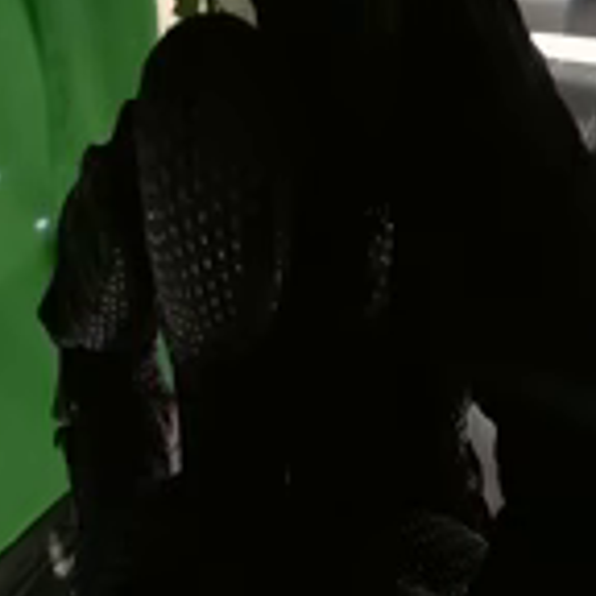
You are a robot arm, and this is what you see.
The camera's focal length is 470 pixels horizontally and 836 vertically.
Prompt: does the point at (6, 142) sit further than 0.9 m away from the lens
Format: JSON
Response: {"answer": true}

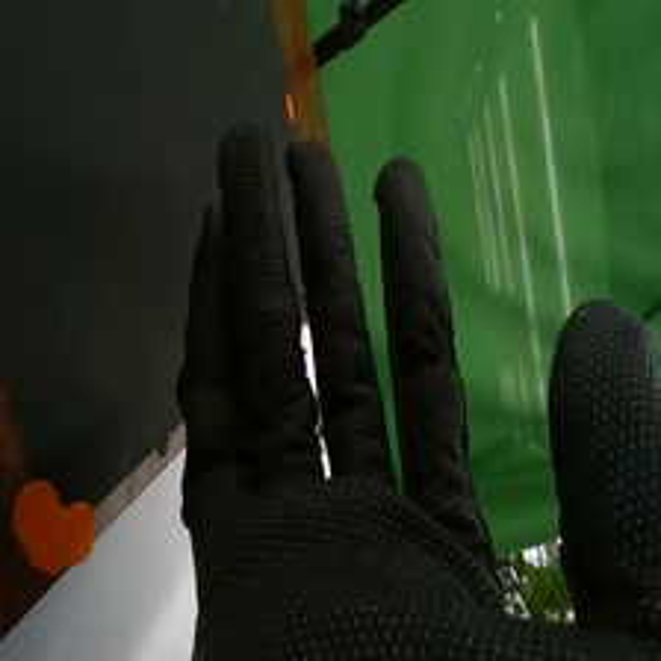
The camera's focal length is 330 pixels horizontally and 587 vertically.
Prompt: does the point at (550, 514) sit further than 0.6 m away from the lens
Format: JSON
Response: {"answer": true}

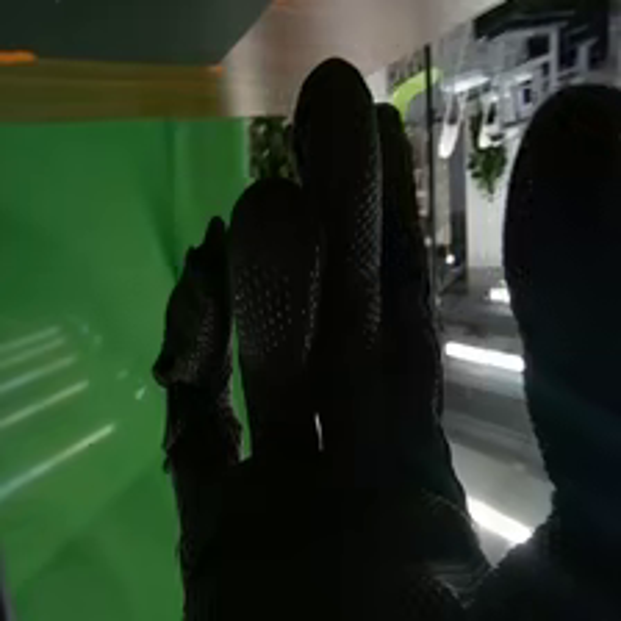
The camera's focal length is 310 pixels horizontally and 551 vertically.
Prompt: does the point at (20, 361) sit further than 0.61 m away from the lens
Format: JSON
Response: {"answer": true}

